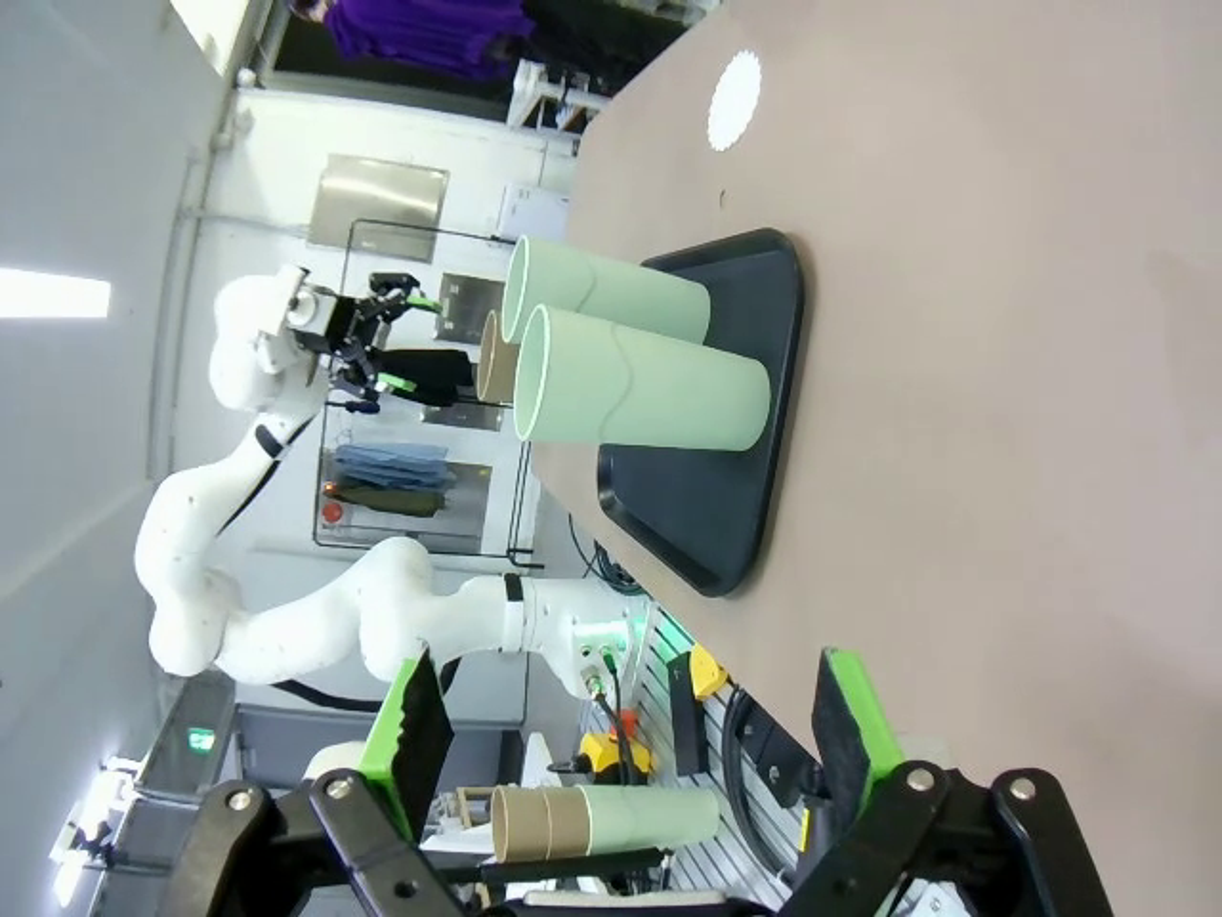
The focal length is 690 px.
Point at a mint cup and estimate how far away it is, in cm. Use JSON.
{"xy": [554, 276], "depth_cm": 48.9}
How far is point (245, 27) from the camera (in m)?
3.479
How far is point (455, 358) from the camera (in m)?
3.939
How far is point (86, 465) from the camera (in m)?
2.739
